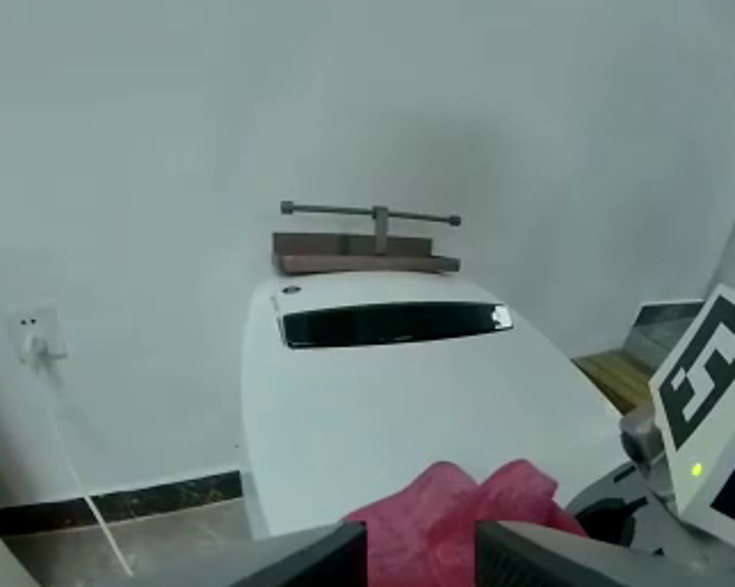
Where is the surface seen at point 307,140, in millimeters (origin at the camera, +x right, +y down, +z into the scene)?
(-92, -228, 511)

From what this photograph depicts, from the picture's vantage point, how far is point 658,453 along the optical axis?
10.5 centimetres

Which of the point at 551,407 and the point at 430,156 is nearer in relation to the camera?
the point at 551,407

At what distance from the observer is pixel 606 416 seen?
314mm

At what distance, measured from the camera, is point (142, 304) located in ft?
1.643

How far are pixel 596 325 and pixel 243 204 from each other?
1093mm

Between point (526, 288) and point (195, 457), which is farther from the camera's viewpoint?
point (526, 288)

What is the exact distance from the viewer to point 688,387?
0.092 meters

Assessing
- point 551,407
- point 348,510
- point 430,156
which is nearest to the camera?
point 348,510

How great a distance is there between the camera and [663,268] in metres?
1.056

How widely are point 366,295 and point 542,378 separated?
0.767ft

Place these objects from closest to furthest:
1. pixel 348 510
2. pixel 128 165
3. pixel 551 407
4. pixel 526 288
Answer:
pixel 348 510 < pixel 551 407 < pixel 128 165 < pixel 526 288

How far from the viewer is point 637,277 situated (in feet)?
3.280

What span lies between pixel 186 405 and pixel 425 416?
0.495 m

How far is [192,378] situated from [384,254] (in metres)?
0.392

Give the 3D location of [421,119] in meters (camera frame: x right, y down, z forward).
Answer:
(0.082, -0.291, 0.556)

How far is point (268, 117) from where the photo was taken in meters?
0.480

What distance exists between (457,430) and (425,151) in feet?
1.551

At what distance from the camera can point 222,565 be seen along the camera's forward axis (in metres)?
0.058

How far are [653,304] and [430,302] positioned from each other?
128.7 centimetres

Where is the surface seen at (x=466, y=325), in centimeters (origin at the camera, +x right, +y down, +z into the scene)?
(12.4, 3.9, 42.1)

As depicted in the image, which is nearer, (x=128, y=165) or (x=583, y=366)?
(x=128, y=165)

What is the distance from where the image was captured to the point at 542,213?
72.8 centimetres
